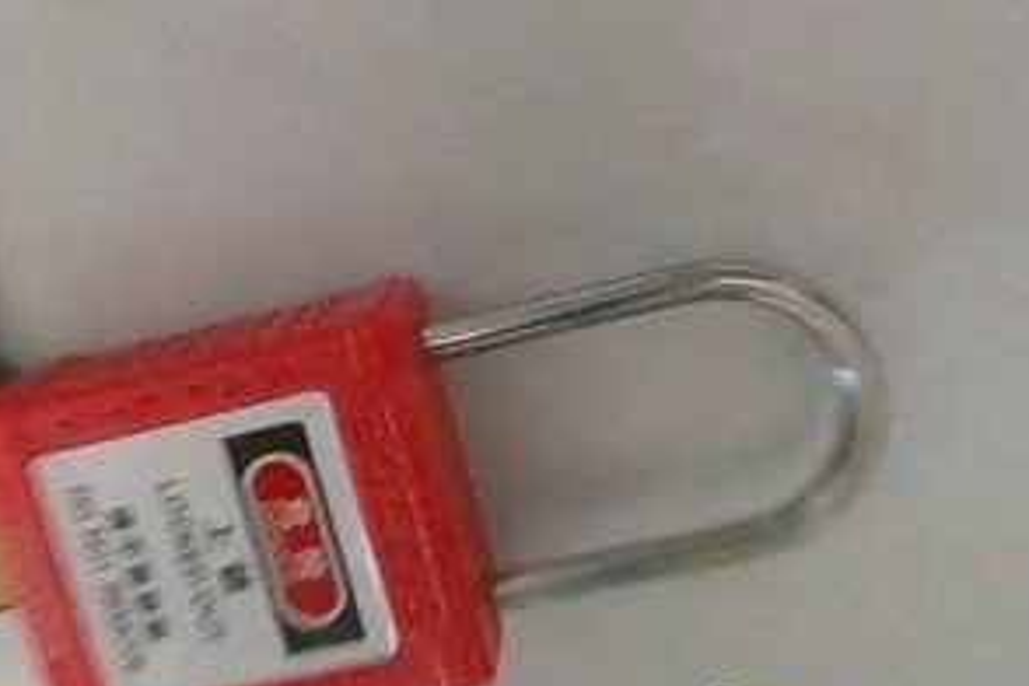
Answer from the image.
### If a curtain were drawn across the photo starting from the right edge, would the red padlock be hidden before the centre is?
no

### If someone accidentally deleted half the image and the red padlock vanished, which half went, left or right?
left

